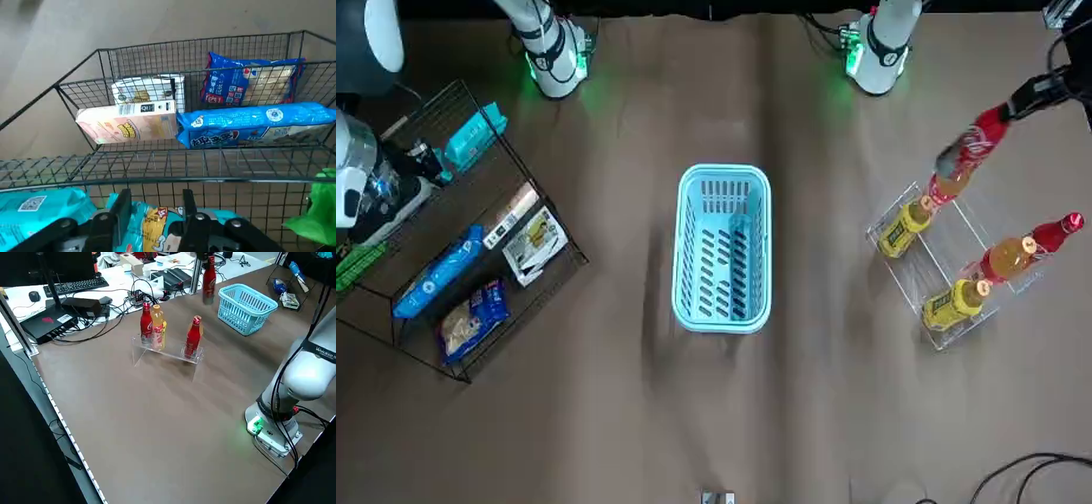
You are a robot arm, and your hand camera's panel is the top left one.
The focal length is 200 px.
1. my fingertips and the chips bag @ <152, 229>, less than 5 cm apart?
yep
